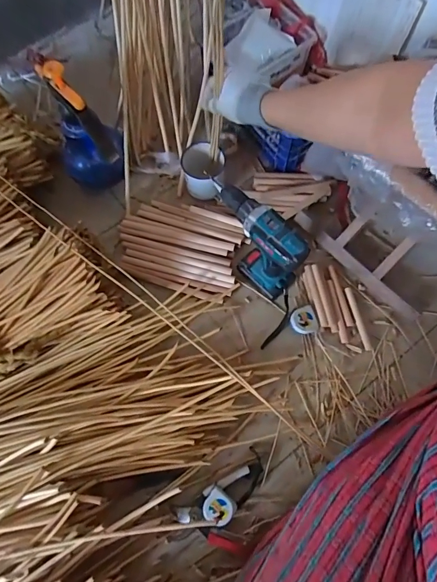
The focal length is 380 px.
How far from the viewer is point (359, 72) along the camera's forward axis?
392 millimetres

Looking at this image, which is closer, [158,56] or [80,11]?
[158,56]

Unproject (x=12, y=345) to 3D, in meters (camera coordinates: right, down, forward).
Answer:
(-0.363, 0.095, 0.668)

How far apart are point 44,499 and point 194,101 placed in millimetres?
854

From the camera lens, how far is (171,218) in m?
0.83

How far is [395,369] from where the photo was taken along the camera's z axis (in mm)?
743

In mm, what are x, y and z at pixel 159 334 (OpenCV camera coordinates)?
(-118, 86, 753)

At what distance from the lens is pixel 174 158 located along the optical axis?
0.87 meters

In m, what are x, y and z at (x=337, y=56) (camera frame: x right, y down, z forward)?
(0.259, -0.509, 0.822)

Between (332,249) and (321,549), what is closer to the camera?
(321,549)

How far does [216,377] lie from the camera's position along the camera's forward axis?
2.281ft

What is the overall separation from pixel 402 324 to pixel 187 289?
1.437ft

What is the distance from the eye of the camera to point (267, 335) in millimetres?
769

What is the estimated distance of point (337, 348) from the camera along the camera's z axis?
74.9cm

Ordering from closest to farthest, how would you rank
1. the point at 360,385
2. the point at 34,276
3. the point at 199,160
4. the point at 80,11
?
the point at 34,276
the point at 360,385
the point at 199,160
the point at 80,11

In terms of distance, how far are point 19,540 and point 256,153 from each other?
86.9 cm

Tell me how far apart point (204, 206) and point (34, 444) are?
55.8 cm

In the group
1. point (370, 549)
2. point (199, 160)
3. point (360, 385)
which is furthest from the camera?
point (199, 160)

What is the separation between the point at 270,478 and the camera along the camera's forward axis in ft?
2.26

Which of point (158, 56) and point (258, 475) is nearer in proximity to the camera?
point (258, 475)

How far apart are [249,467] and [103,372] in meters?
0.32

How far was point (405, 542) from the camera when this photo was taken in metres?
0.29

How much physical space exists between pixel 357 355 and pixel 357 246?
0.24m
